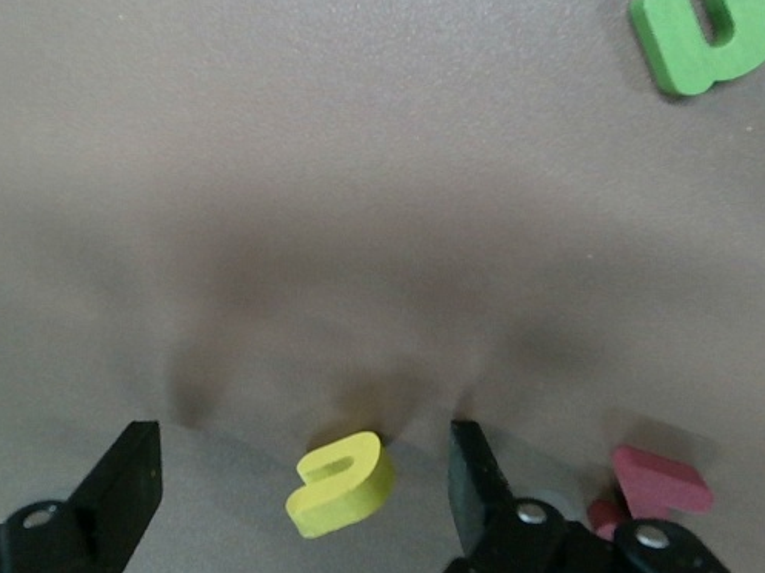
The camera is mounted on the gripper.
Q1. how wide would u say the small yellow blocky letter at x=340, y=484 is
A1. Roughly 0.027 meters.

Q2. In terms of depth, which comes first from the camera: the green arch letter at x=754, y=17 or the dark red letter at x=656, y=484?
A2. The green arch letter.

